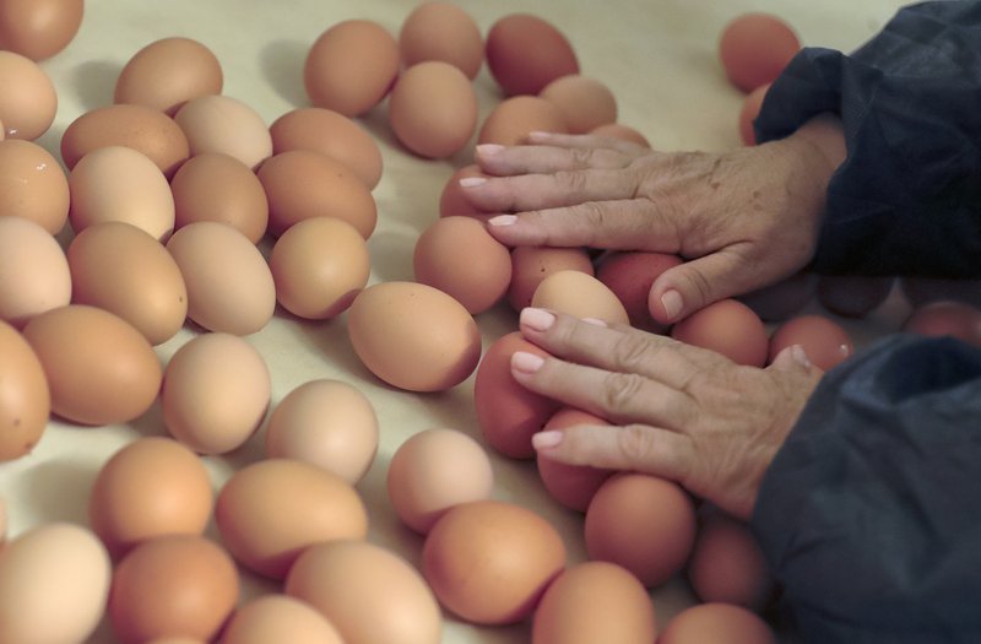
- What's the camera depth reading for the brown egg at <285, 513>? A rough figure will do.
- It's 28 inches away.
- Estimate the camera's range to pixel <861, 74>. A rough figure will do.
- Close to 36 inches.
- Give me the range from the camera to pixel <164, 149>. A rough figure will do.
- Close to 35 inches.
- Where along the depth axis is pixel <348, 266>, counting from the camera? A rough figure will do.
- Around 34 inches.
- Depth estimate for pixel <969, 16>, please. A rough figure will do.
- 36 inches or so.
